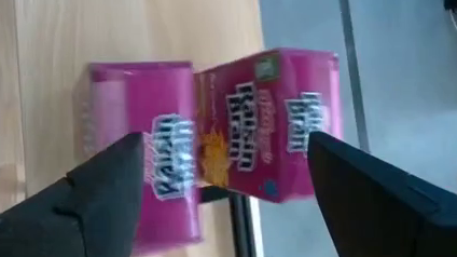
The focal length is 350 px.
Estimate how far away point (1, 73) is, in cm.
34.6
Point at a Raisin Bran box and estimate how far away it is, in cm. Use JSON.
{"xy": [268, 95], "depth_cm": 16.6}
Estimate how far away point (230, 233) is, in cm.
44.0
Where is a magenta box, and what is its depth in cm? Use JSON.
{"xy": [146, 93], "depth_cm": 18.2}
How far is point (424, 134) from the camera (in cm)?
206.9
